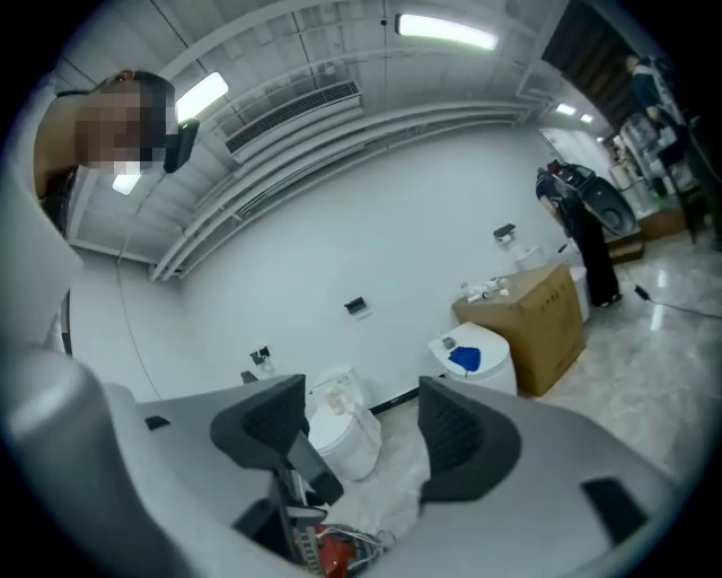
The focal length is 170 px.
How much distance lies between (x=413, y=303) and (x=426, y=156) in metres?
1.712

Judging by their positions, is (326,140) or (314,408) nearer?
(326,140)

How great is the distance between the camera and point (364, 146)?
62.62 inches

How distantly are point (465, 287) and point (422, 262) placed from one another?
0.444m

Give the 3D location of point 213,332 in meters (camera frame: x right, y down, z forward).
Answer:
(-1.800, 0.494, 1.623)

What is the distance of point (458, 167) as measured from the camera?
5.135 ft

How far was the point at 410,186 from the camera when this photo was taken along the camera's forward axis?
62.58 inches

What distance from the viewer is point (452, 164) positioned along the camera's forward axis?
157.5cm

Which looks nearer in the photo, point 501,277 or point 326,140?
point 326,140

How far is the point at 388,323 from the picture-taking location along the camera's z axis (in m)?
1.503

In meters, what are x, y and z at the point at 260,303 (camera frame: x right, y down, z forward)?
(-1.080, 0.123, 1.611)

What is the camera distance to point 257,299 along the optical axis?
63.60 inches

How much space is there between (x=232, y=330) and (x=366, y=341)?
4.903ft

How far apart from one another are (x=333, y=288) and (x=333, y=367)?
74.3cm

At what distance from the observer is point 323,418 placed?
948 mm

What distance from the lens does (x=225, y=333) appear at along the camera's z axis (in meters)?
1.615

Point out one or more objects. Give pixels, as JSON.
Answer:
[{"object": "cardboard box", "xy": [530, 322]}]
